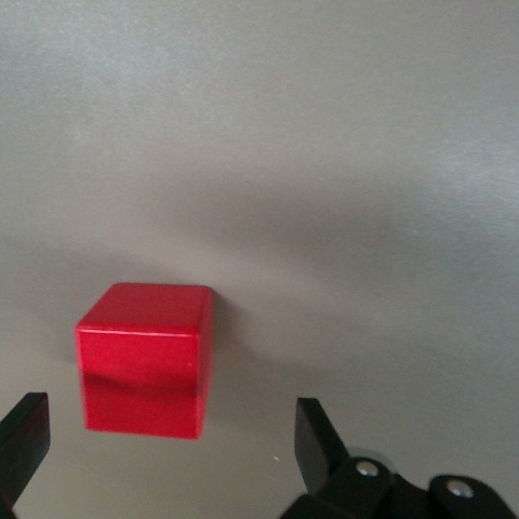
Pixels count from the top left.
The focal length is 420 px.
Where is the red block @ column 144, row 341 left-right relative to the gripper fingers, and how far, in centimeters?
1.0 left
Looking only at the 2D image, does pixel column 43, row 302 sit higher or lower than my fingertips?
higher
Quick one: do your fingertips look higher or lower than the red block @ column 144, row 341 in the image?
lower
